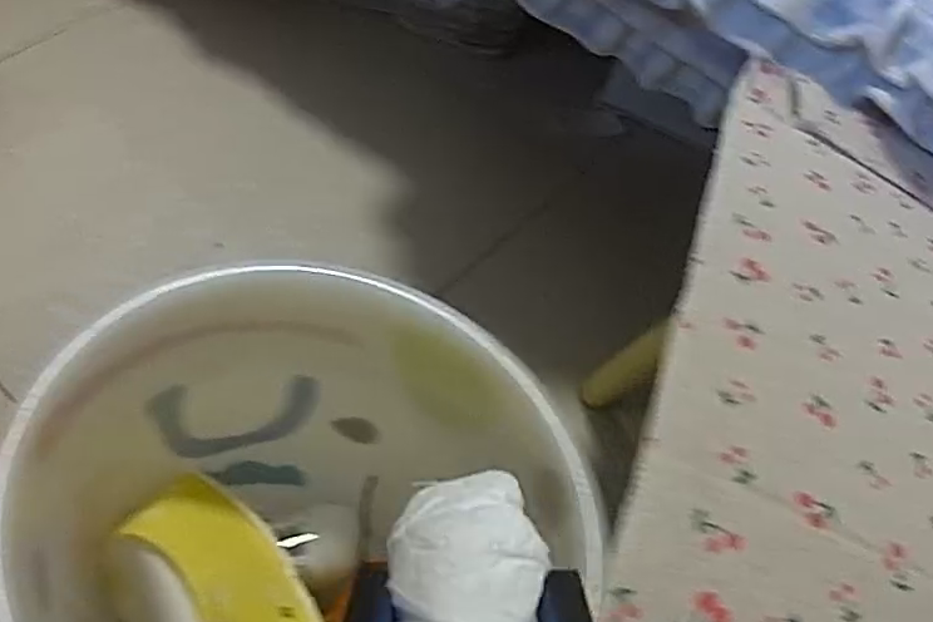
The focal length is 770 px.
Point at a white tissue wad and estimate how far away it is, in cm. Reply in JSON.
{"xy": [467, 556], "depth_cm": 11.5}
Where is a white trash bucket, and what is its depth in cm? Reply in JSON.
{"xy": [299, 386], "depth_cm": 30.3}
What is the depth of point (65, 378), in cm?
20.9
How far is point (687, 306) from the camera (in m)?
0.287
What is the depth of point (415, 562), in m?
0.116
